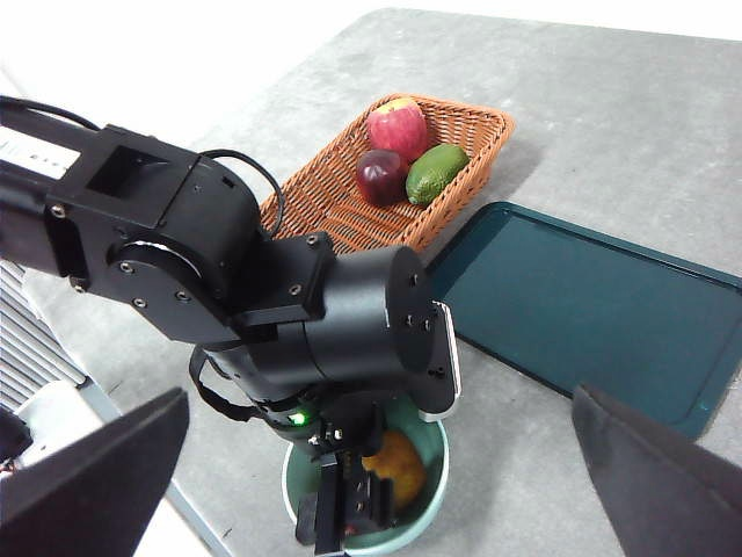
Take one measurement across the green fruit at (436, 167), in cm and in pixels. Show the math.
Actual size ≈ 7.5 cm
Endpoints: (408, 196), (458, 146)
Size in the image = √((458 - 408)² + (196 - 146)²) = 71 px
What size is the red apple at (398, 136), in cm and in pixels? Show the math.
Actual size ≈ 6.7 cm
Endpoints: (390, 101), (403, 157)
Size in the image = √((403 - 390)² + (157 - 101)²) = 57 px
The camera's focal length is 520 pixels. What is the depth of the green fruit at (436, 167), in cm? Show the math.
Depth = focal length × actual size / size in the image = 520 × 7.5 / 71 = 54.9 cm
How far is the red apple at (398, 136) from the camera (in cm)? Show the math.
Depth = focal length × actual size / size in the image = 520 × 6.7 / 57 = 61.1 cm
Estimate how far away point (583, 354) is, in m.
0.426
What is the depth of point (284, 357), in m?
0.247
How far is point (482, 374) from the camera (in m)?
0.443
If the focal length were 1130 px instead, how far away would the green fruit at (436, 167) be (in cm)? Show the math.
Depth = focal length × actual size / size in the image = 1130 × 7.5 / 71 = 119.4 cm
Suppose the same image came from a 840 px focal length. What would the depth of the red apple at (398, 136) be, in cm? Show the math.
Depth = focal length × actual size / size in the image = 840 × 6.7 / 57 = 98.7 cm
